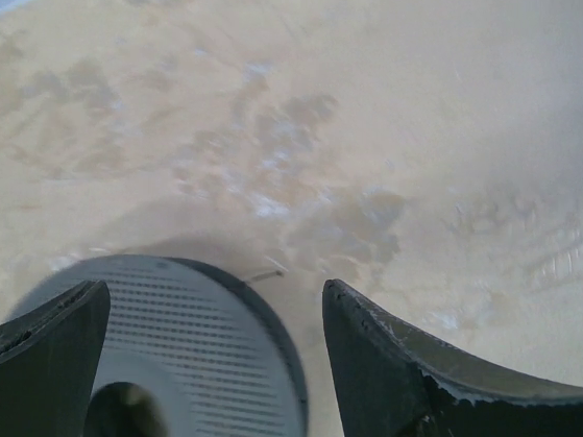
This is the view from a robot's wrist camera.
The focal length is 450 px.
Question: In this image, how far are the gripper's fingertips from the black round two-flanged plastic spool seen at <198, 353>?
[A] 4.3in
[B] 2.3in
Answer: A

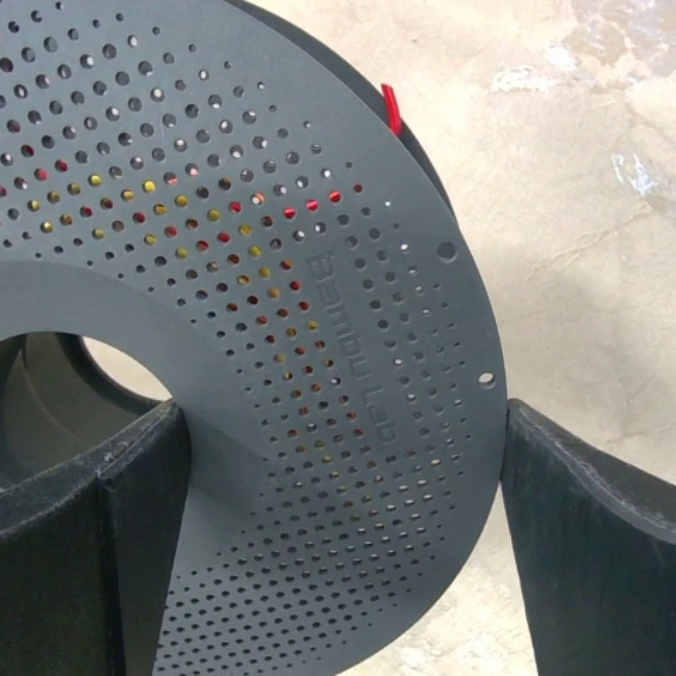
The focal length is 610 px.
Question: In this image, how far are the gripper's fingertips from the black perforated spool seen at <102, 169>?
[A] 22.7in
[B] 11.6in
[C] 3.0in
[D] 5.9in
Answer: C

